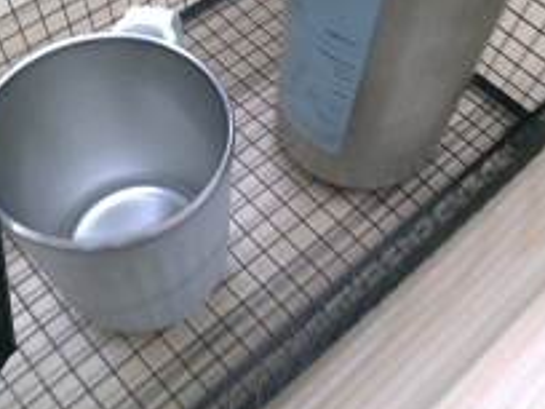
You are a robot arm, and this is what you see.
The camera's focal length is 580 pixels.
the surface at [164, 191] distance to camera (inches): 11.7
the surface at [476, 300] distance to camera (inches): 11.3
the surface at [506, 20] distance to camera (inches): 14.9
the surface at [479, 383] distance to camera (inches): 10.5
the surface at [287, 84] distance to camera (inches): 10.6
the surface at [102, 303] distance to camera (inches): 8.4
